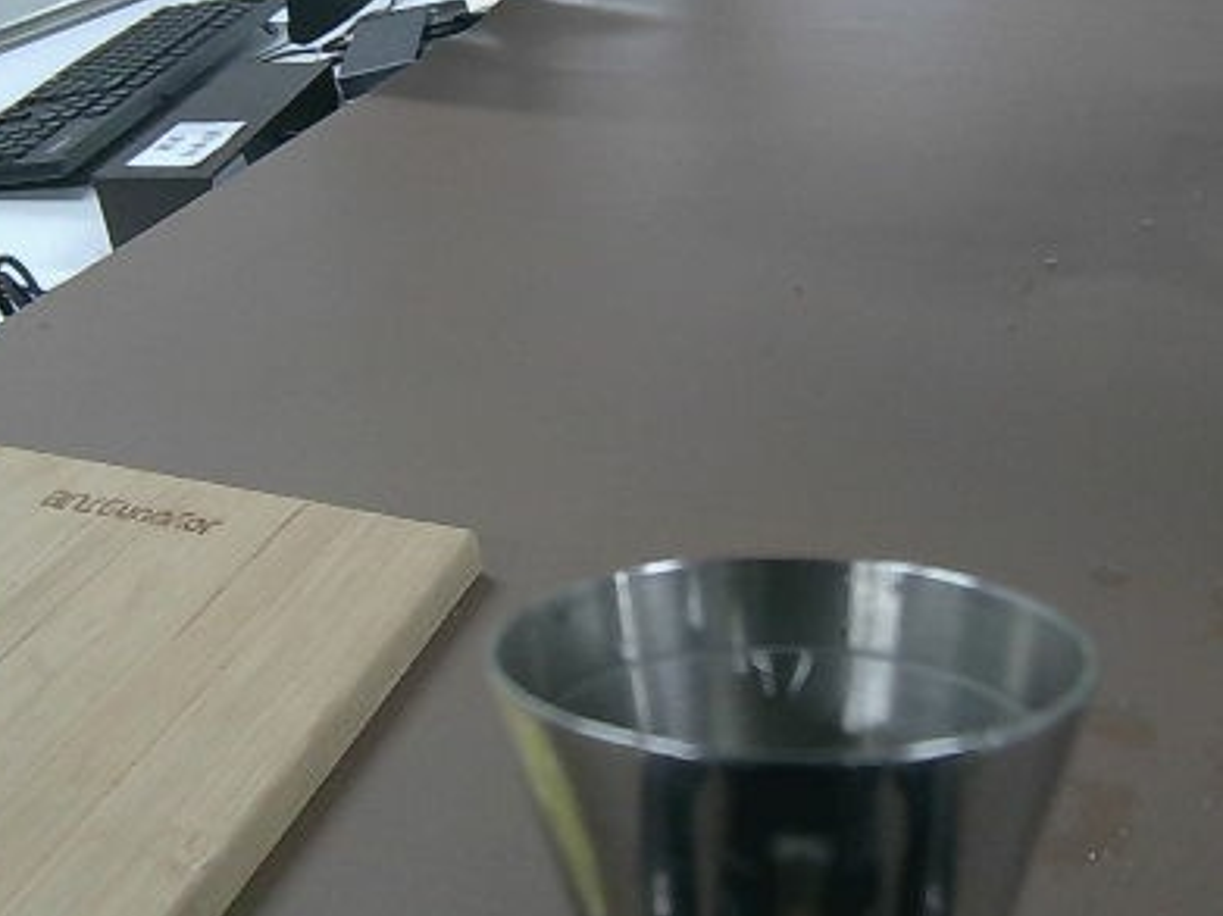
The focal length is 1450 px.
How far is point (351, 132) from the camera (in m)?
0.87
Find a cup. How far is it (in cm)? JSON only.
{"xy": [789, 823], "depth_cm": 9.5}
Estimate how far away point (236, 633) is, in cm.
43.4
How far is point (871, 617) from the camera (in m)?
0.14
